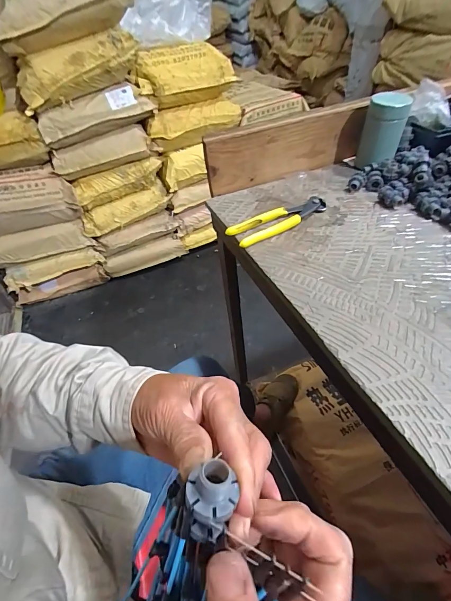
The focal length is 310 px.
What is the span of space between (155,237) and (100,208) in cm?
28.1

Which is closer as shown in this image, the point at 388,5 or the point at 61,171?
the point at 61,171

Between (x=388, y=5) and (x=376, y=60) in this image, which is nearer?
(x=388, y=5)

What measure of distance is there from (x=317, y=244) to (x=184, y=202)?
1186 millimetres

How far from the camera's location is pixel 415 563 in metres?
0.615

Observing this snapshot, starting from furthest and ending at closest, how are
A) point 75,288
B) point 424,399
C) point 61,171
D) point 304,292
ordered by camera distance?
point 75,288 → point 61,171 → point 304,292 → point 424,399

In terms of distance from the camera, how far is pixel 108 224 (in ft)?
4.632

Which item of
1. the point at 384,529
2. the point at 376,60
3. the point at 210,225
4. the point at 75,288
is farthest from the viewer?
the point at 376,60

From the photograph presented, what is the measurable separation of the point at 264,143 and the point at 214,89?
103.1 cm

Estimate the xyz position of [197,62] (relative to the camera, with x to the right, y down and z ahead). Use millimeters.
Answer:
(-112, -944, 1229)

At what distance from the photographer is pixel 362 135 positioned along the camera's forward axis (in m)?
0.557

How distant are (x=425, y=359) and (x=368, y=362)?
0.176 ft

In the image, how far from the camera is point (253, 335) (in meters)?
1.266

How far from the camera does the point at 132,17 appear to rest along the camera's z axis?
123.6cm

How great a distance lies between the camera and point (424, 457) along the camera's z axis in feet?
0.765

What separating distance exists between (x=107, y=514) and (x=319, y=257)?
1.294ft

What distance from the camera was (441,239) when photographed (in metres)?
0.414

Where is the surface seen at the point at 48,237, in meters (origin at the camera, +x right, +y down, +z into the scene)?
(-0.754, -0.269, 1.320)

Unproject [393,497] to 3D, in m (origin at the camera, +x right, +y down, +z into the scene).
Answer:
(0.365, 0.430, 0.677)

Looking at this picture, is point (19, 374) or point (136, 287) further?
point (136, 287)

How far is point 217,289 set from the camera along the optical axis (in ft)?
4.806

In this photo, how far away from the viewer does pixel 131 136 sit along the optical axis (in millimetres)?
1255

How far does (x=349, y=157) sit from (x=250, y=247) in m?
0.326
